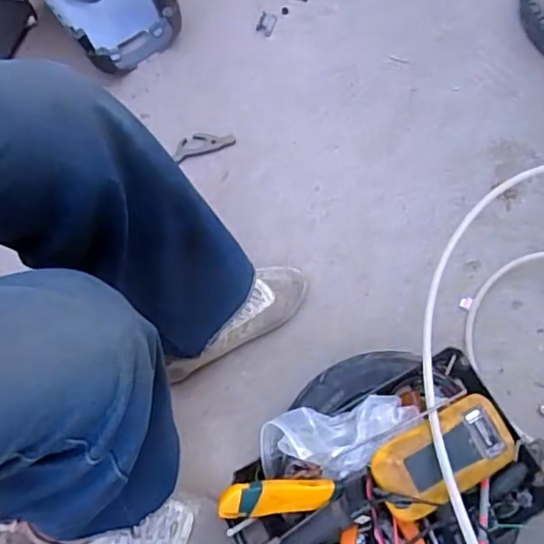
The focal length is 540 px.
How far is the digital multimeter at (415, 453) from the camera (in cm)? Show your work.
Opposite edges: (379, 492), (502, 417)
Actual span across the line of sight ≈ 16.5 cm
Span in the image = √((502 - 379)² + (492 - 417)²) = 144 px
Distance = focal length × actual span / span in the image = 540 × 16.5 / 144 = 61.9 cm
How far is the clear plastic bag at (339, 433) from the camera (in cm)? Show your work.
Opposite edges: (259, 448), (417, 419)
Actual span across the line of sight ≈ 19.1 cm
Span in the image = √((417 - 259)² + (448 - 419)²) = 161 px
Distance = focal length × actual span / span in the image = 540 × 19.1 / 161 = 64.1 cm
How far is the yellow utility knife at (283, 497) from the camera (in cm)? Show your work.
Opposite edges: (218, 504), (334, 490)
Actual span across the line of sight ≈ 13.5 cm
Span in the image = √((334 - 218)² + (504 - 490)²) = 117 px
Distance = focal length × actual span / span in the image = 540 × 13.5 / 117 = 62.3 cm
